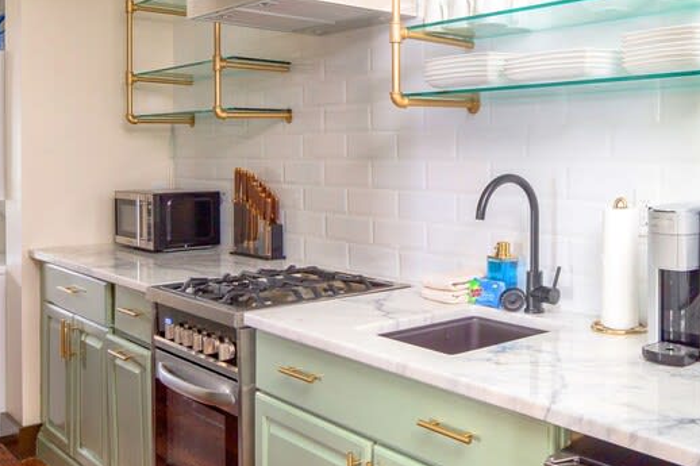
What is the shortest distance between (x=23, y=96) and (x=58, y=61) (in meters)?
0.23

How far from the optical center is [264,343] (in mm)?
2315

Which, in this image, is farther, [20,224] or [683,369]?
[20,224]

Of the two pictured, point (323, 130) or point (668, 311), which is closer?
point (668, 311)

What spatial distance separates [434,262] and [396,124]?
0.50 metres

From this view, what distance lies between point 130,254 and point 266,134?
2.57 feet

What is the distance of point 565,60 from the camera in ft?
6.52

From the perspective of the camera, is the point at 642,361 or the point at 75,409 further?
the point at 75,409

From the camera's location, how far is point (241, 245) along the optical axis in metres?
3.78

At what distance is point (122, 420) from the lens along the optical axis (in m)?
3.18

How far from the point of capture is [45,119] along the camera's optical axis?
413cm

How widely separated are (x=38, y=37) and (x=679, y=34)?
125 inches

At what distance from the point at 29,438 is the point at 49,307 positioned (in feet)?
2.06

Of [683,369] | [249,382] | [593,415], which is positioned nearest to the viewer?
[593,415]

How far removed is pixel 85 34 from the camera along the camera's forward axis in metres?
4.23

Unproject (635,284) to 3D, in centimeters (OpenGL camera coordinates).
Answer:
(69, -12, -197)

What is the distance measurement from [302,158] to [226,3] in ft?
2.72

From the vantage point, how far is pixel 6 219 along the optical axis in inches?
178

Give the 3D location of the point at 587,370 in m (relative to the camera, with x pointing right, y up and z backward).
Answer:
(0.48, -0.28, -1.65)

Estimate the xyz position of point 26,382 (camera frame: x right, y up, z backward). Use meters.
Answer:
(-1.39, -0.67, -4.08)

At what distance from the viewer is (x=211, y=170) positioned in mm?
4186

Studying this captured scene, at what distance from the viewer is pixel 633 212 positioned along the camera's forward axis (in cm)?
199

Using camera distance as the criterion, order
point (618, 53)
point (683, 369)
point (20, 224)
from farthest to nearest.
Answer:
point (20, 224)
point (618, 53)
point (683, 369)
